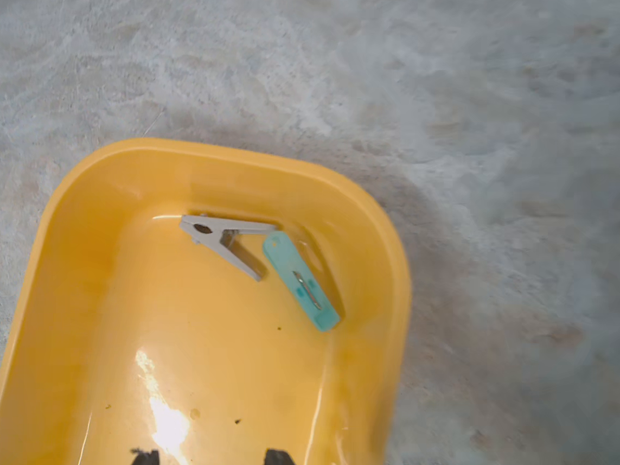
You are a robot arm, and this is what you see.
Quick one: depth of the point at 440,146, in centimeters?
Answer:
23.3 cm
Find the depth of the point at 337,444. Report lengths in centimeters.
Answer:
18.8 cm
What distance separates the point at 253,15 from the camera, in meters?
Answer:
0.248 m
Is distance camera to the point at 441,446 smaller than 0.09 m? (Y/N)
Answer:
N
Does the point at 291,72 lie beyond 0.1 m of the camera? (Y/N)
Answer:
Y
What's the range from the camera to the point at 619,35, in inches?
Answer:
9.7 in
